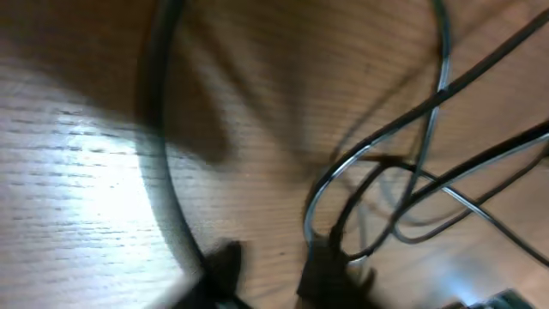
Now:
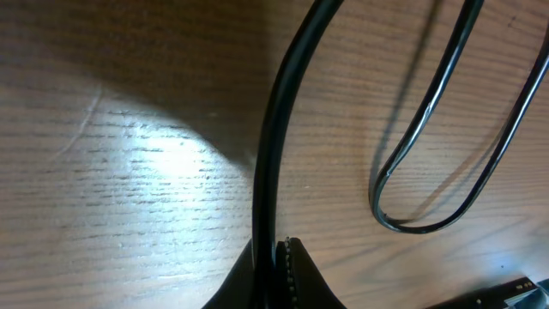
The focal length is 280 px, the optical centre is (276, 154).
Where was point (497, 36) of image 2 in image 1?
[359, 81]
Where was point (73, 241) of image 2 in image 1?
out of view
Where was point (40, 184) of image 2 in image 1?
out of view
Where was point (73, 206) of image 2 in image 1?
out of view
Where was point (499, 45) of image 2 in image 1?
[363, 90]
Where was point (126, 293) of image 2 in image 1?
out of view
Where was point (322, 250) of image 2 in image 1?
hidden
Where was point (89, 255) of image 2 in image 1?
out of view
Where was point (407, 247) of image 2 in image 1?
hidden
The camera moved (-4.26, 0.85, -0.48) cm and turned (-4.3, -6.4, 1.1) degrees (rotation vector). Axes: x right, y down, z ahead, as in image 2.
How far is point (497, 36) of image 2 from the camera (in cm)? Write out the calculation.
Same point in image 1: (359, 81)
Lens distortion: small
Corrected for the turn = (359, 81) rotated by (4.3, 6.4, -1.1) degrees = (395, 52)
Parallax in x = 395 - 497 = -102 px
Pixels from centre = 395 - 276 = 119 px
Depth = (focal length × move right - pixels from centre × move ahead) / parallax = (280 × (-4.26) - 119 × (-0.48)) / (-102) = (-1192.8 - (-57.12)) / (-102) = -1135.68 / (-102) = 11.1 cm
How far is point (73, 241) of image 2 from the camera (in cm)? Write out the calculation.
Same point in image 1: out of view, so can't triangulate
Estimated depth ≈ 10.2 cm
